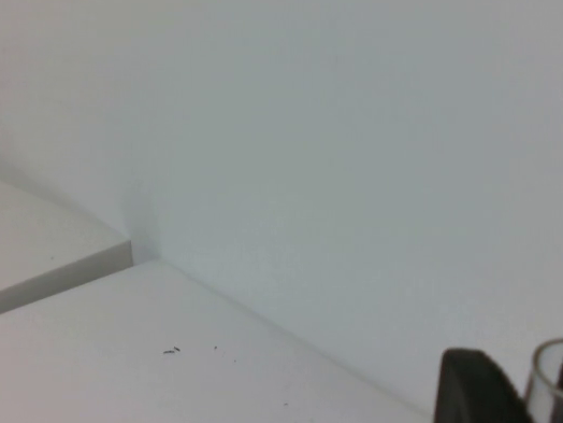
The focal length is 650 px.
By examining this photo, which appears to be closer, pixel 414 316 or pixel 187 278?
pixel 414 316

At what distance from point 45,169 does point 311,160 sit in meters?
0.46

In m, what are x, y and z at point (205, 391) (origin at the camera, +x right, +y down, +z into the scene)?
(-0.055, 0.131, 0.470)

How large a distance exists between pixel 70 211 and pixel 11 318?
0.24m

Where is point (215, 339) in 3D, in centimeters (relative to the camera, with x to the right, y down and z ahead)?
(-5.4, 10.5, 52.9)

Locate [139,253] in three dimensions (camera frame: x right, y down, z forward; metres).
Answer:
(-0.153, 0.045, 0.694)

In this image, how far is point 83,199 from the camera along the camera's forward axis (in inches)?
29.59

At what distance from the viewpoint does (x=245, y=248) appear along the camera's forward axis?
0.56 meters

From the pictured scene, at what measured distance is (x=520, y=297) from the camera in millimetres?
369

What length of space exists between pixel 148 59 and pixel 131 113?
0.214ft

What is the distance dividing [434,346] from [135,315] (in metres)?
0.26

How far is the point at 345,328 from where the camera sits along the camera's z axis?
0.49m

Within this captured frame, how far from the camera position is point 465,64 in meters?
0.35

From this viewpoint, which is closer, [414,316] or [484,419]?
[484,419]

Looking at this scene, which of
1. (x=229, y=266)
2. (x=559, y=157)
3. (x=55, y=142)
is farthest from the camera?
(x=55, y=142)

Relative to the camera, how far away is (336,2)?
1.346 feet

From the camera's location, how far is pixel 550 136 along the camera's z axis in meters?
0.33

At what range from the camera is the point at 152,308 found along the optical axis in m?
0.57

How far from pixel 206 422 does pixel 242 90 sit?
0.809ft

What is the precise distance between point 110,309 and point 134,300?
24mm

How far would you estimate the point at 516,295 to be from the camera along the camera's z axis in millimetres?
371

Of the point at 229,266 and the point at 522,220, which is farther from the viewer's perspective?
the point at 229,266

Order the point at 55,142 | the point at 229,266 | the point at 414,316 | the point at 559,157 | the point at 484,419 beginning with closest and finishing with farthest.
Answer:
the point at 484,419 → the point at 559,157 → the point at 414,316 → the point at 229,266 → the point at 55,142
